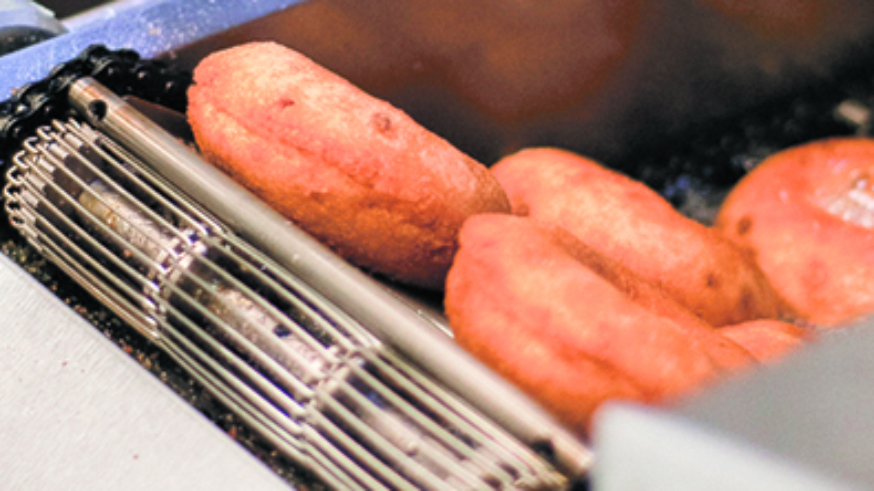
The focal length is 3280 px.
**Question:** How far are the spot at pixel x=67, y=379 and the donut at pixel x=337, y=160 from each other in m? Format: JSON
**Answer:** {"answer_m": 0.093}

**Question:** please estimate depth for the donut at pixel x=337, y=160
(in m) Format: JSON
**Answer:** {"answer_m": 0.824}

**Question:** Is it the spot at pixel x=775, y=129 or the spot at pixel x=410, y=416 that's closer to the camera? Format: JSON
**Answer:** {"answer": "spot at pixel x=410, y=416"}

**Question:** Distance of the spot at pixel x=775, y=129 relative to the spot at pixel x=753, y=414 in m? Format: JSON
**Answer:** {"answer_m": 0.409}

